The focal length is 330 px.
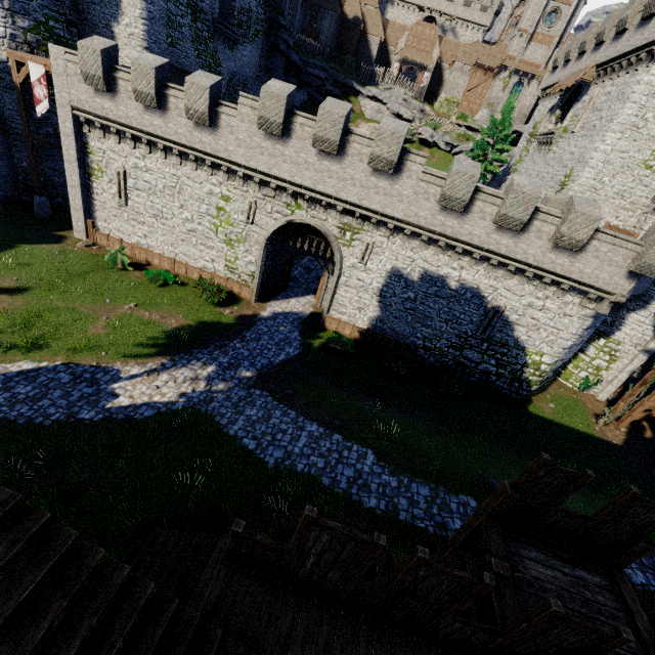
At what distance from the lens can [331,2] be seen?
44969 mm

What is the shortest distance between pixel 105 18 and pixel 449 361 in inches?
1283

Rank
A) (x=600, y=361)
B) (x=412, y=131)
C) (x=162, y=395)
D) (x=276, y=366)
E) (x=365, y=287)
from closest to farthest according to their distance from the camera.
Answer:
(x=162, y=395) < (x=276, y=366) < (x=365, y=287) < (x=600, y=361) < (x=412, y=131)

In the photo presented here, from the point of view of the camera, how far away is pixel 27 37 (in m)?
20.8

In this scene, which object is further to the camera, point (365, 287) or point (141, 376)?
point (365, 287)

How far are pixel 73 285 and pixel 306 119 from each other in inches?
629

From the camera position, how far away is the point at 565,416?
2177cm

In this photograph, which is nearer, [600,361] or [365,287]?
[365,287]

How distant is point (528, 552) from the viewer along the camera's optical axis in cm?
746

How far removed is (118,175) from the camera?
2059 cm

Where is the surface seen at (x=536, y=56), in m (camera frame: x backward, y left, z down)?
(-43.00, -27.48, -35.54)

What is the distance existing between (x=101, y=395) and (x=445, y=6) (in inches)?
3129

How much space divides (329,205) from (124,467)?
1560 cm

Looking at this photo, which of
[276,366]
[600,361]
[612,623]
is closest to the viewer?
[612,623]

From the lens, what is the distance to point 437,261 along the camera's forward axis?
62.0 feet

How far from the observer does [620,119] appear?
65.5 feet

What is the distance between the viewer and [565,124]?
87.7 feet

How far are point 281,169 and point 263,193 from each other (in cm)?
201

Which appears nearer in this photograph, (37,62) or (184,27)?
(37,62)

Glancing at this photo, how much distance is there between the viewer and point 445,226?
687 inches

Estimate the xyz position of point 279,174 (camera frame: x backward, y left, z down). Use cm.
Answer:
(-1802, 262, -842)

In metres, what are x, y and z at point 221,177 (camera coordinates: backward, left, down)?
(-19.33, 6.25, -8.85)

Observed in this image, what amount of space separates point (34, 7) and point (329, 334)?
2731 centimetres
